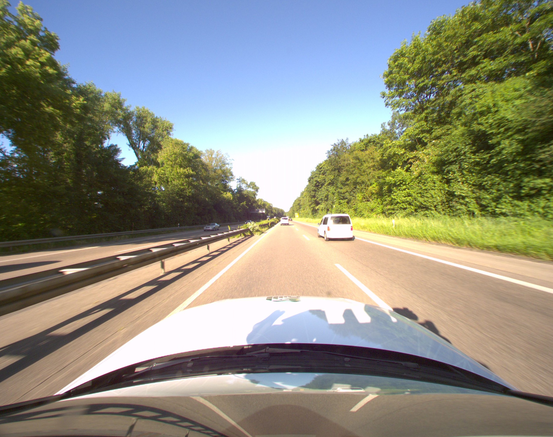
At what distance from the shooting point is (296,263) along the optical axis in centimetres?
690

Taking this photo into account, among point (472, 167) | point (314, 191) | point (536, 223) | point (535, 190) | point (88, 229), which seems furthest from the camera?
point (314, 191)

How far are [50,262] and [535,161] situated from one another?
23824mm

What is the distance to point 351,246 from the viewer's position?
1070cm

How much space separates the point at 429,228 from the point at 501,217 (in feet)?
11.5

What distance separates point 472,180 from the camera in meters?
13.7

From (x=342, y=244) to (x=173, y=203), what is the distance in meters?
32.7

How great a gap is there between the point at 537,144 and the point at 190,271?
55.8 feet

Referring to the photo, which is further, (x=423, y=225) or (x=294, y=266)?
(x=423, y=225)

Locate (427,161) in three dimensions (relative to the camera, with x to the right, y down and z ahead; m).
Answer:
(12.88, -4.83, 18.08)

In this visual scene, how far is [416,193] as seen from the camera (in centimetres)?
1909

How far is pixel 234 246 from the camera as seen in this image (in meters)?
11.8

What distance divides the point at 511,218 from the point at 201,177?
46.5 meters

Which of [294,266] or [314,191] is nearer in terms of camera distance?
[294,266]

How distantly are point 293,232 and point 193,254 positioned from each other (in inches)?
518

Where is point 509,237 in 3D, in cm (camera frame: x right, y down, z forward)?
(883, 76, 797)

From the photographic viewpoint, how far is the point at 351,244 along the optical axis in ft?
38.3

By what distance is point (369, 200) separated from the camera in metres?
35.7

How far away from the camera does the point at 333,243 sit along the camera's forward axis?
12227 millimetres

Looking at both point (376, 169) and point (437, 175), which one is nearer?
point (437, 175)

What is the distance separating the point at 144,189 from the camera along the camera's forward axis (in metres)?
26.6

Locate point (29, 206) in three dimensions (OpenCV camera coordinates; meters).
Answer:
(-17.98, -0.75, 14.81)

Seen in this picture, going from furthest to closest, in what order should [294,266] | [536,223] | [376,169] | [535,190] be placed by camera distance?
[376,169] → [535,190] → [536,223] → [294,266]
